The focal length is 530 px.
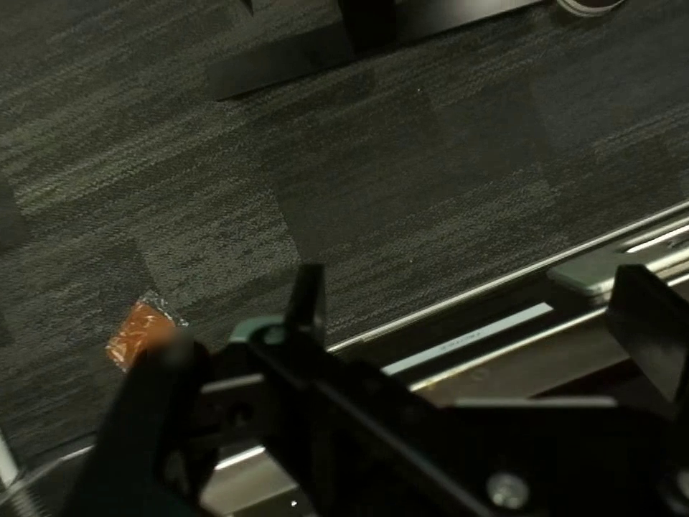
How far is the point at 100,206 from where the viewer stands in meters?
1.07

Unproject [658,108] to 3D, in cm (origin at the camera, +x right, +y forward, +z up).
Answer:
(57.1, 92.7, 27.2)

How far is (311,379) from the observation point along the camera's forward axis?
9.3 centimetres

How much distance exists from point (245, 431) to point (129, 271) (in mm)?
1032

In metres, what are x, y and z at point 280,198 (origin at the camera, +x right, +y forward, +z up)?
(-0.122, 1.023, 0.115)

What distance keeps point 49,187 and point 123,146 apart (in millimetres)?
171

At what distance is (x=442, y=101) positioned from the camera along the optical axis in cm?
97.4

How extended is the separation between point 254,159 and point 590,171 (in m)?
0.63

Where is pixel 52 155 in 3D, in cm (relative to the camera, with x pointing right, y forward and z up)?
(-57.2, 107.2, 20.2)

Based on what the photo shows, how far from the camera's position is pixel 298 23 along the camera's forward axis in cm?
99.5

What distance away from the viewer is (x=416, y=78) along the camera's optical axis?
3.205ft

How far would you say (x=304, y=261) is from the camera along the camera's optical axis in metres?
1.02

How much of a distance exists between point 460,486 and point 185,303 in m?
1.04

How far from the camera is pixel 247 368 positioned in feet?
0.37

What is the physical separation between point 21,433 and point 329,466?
1.24m

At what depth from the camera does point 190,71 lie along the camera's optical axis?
1027 mm

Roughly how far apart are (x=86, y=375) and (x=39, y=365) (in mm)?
98

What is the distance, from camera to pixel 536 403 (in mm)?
94
